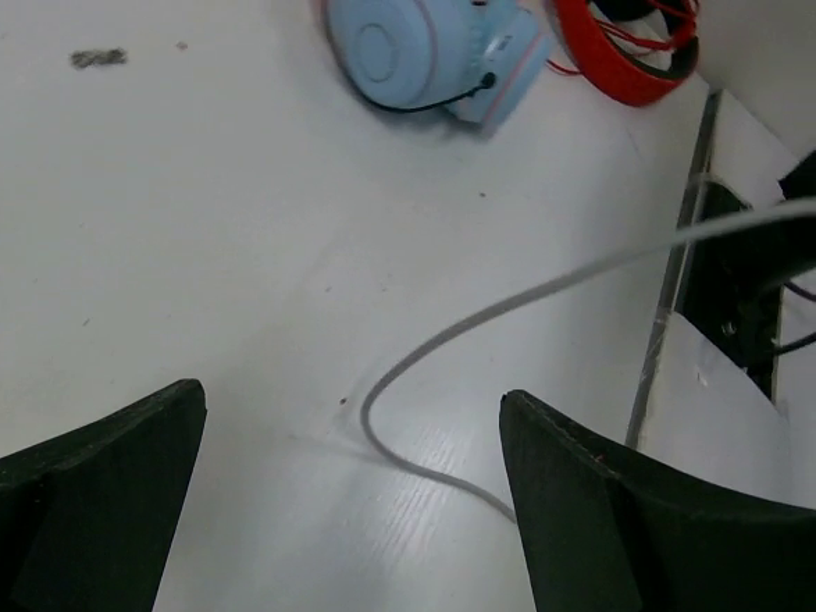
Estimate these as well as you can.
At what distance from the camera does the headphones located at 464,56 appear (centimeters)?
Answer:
Approximately 32.6 cm.
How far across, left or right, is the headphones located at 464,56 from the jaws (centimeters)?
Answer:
About 6.0 cm to the right.
